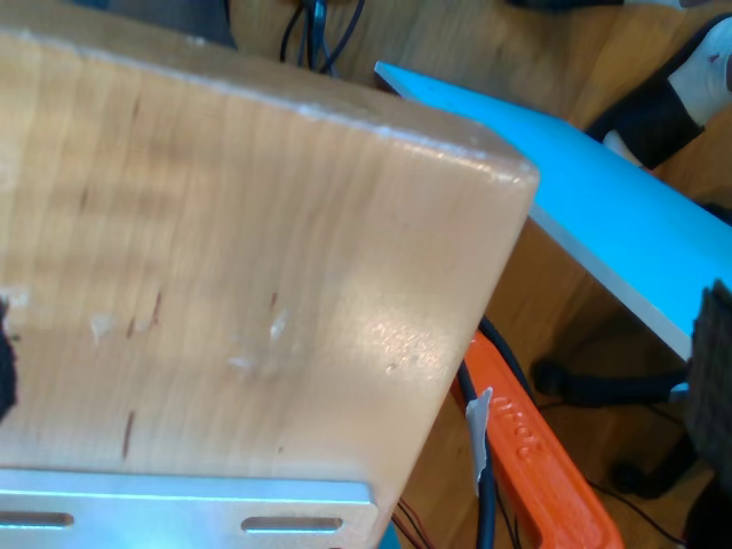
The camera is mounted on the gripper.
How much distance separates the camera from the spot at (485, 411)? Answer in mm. 257 mm
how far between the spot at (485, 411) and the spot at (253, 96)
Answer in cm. 15.2 cm
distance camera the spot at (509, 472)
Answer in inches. 10.6 in
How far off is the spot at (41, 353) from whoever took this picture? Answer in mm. 169 mm
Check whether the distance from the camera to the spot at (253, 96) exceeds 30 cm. no
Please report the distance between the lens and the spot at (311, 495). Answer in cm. 20.7 cm
